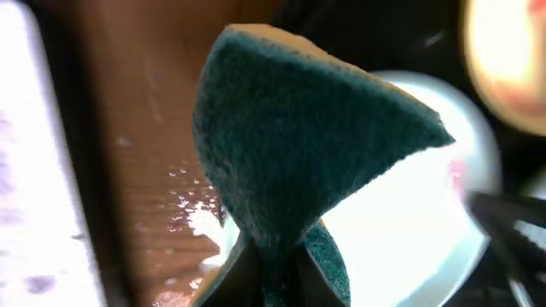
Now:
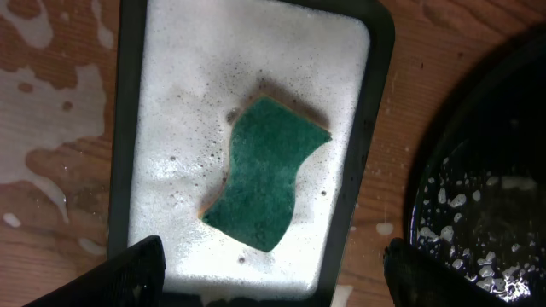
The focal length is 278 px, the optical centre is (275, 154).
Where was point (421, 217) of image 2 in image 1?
hidden
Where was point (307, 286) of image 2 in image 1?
out of view
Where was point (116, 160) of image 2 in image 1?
out of view
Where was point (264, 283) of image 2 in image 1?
out of view
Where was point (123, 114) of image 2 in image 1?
out of view
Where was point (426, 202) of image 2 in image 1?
hidden
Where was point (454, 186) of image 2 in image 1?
hidden
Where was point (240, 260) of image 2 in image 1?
out of view
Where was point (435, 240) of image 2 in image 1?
hidden
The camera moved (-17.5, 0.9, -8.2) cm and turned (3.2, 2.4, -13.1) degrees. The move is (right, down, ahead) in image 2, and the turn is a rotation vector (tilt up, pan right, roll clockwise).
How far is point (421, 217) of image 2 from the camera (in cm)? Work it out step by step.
Match in image 1: hidden, so can't triangulate
Estimated depth ≈ 26.9 cm
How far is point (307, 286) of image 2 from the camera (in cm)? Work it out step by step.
Match in image 1: out of view, so can't triangulate
Estimated depth ≈ 26.1 cm
